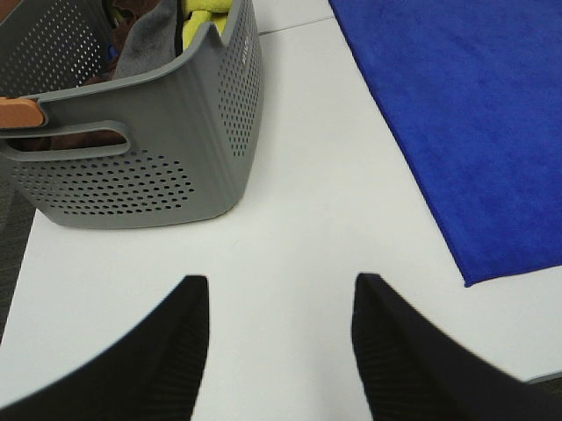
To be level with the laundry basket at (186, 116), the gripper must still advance 256 mm.
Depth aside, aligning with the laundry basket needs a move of 73 mm left and 4 mm up.
